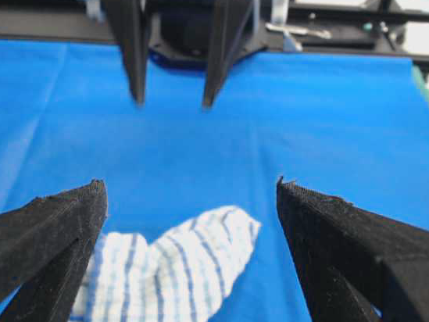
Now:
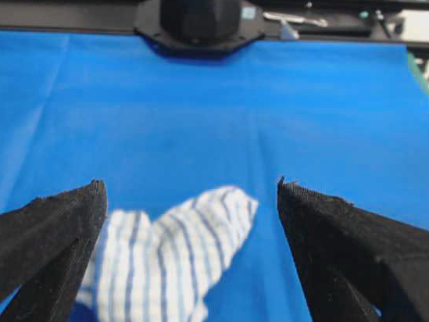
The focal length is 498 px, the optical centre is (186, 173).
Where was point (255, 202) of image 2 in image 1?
[257, 223]
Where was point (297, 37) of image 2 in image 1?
[300, 49]
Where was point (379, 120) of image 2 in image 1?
[385, 137]
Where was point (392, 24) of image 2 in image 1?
[394, 35]
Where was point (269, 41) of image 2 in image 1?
[271, 52]
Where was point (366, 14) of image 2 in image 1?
[371, 26]
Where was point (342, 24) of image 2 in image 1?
[346, 36]
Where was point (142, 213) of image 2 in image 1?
[139, 235]
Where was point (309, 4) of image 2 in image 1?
[313, 15]
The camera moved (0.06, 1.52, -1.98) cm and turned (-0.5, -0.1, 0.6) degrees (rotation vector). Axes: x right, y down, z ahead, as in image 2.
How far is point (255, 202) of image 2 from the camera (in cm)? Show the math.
Match in image 1: (257, 223)
Lens distortion: small
Without the rotation = (257, 223) rotated by (0.5, 0.1, -0.6) degrees = (258, 218)
Shift in y = 218 - 202 = 16 px
Pixels from centre = 218 - 173 = 45 px
Depth = (focal length · move down - pixels from centre · move ahead) / shift = (498 · 1.52 - 45 · (-1.98)) / 16 = (756.96 - (-89.1)) / 16 = 846.06 / 16 = 52.9 cm
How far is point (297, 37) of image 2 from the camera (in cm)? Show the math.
Match in image 1: (300, 49)
Lens distortion: small
Without the rotation = (300, 49) rotated by (0.5, 0.1, -0.6) degrees = (300, 43)
Shift in y = 43 - 37 = 6 px, too small to triangulate
Depth by eye ≈ 79.9 cm
